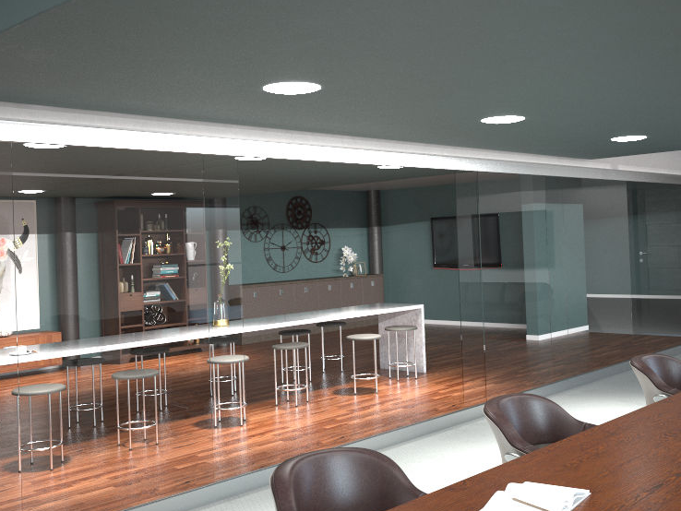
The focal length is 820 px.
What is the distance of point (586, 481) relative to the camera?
2166 millimetres

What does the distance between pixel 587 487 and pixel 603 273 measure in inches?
231

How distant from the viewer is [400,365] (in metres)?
7.99

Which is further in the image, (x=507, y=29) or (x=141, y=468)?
(x=141, y=468)

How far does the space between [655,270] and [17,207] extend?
22.0 ft

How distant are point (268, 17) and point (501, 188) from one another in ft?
14.3

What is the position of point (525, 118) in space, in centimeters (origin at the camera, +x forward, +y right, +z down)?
(458, 105, -78)

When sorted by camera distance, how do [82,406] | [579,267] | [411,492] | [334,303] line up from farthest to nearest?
[334,303] → [579,267] → [82,406] → [411,492]

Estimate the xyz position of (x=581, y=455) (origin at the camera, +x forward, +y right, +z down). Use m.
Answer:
(2.43, 0.72, 0.60)

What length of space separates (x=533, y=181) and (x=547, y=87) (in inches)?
129

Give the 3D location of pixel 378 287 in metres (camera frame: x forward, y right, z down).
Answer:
(13.46, 0.63, 0.52)

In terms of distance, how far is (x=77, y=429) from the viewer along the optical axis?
3.97m

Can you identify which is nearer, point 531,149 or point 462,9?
point 462,9

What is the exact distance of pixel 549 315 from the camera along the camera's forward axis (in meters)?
6.96

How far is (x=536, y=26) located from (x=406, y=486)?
1468 mm

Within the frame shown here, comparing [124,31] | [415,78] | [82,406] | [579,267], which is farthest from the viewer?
[579,267]

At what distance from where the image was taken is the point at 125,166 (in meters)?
4.15

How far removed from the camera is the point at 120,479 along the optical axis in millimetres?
4119

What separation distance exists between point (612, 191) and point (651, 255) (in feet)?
3.48

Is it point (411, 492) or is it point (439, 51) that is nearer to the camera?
point (411, 492)

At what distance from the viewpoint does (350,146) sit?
515 cm

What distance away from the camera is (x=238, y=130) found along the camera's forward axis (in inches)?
179

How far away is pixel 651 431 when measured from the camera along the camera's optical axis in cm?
267
